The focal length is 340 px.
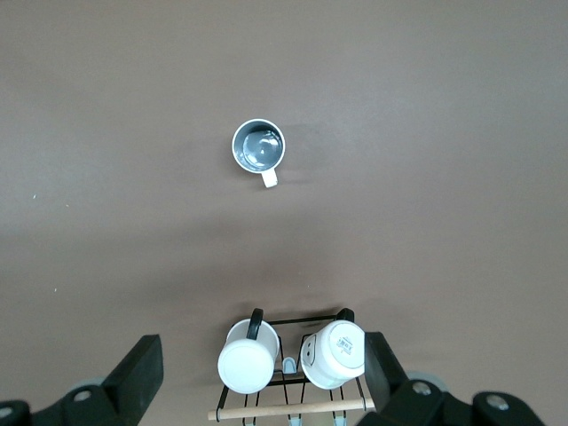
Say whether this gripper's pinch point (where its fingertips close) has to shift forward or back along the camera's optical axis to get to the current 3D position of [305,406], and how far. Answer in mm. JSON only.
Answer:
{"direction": "forward", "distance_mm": 360}

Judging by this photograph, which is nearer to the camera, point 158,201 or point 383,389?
point 383,389

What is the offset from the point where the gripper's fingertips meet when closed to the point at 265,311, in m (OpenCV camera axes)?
(-0.029, 0.128, 0.504)

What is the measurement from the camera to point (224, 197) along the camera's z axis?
2.086ft

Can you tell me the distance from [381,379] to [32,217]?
741 mm

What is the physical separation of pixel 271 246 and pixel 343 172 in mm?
190

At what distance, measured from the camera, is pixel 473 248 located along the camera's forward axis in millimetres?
640

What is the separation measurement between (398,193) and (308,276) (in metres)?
0.228

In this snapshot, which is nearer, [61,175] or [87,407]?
[87,407]

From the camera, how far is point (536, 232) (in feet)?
2.077

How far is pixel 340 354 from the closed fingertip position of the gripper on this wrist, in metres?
0.390

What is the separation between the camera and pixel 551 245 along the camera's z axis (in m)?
0.636

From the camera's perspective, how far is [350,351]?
51.6 cm

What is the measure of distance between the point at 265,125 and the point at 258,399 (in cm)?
51.3

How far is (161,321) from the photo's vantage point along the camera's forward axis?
676mm

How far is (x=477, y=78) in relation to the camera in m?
0.593

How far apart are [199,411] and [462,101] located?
0.787 m

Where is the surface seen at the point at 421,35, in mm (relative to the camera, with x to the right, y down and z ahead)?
(232, -306, 585)

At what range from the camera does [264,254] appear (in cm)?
65.1

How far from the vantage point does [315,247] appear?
0.647 m

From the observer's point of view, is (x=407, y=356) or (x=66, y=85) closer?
(x=66, y=85)

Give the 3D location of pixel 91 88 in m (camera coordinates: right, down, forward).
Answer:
(-0.348, -0.226, 0.610)

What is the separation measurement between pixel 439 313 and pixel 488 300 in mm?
96

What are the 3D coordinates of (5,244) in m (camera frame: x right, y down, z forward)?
(-0.542, 0.058, 0.658)

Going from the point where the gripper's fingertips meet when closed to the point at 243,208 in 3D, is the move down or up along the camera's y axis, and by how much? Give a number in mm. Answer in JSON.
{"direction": "up", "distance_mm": 71}
